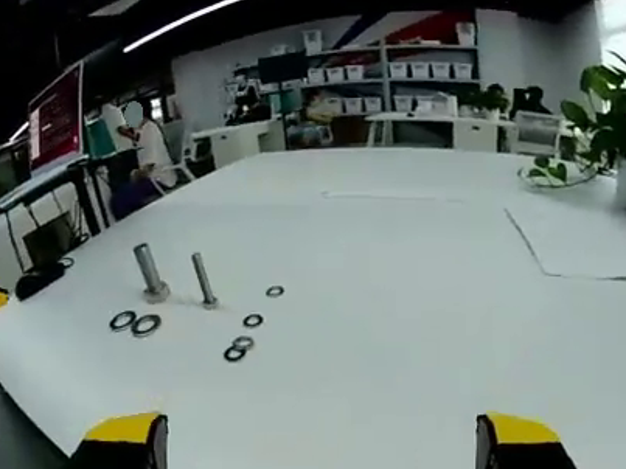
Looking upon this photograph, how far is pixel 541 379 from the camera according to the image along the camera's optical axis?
18.1 centimetres

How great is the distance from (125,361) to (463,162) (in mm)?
909

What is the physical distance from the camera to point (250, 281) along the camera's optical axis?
36.4 cm

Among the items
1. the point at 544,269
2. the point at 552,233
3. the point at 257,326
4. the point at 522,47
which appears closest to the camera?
the point at 257,326

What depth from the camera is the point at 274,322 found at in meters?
0.290

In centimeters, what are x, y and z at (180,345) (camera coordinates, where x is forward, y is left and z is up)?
(26.9, 12.1, -9.9)

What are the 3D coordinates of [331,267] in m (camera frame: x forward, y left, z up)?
(0.373, -0.021, -0.038)

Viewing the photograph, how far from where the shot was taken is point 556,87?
3.621 metres

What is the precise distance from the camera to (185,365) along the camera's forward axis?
0.801ft

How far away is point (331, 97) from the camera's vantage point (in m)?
5.018

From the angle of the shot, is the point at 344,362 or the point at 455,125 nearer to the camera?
the point at 344,362

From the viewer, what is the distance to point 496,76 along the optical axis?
400.6 cm

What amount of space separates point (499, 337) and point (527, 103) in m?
3.679

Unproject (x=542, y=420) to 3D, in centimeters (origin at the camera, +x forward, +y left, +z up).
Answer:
(15.0, -15.4, -11.5)

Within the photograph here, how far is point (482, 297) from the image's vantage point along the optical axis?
0.285 metres

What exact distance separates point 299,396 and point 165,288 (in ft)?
0.740

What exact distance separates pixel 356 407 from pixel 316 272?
18.8cm

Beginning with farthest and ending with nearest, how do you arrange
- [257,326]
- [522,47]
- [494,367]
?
[522,47] → [257,326] → [494,367]

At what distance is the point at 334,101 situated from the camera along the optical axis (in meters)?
4.986

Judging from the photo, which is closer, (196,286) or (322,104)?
(196,286)

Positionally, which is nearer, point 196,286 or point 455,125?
point 196,286

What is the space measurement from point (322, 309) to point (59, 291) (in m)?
0.429

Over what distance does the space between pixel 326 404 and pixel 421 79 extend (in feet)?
17.006
